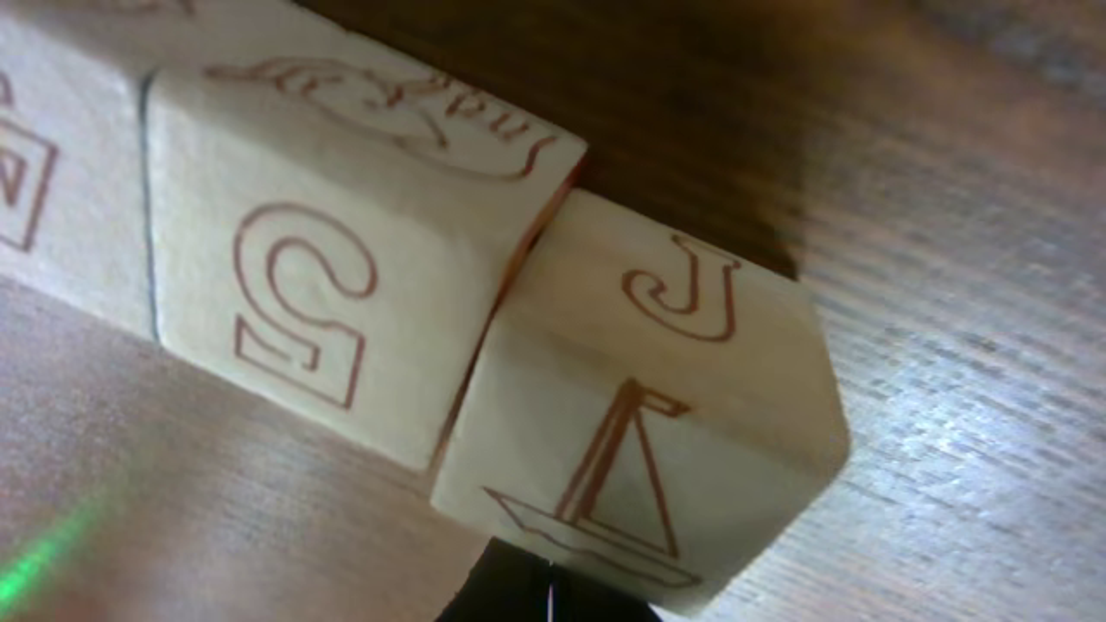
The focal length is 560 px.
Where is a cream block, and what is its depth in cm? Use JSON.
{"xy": [650, 439], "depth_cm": 4.6}
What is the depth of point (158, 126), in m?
0.043
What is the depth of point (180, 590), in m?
0.157
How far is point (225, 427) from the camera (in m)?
0.112
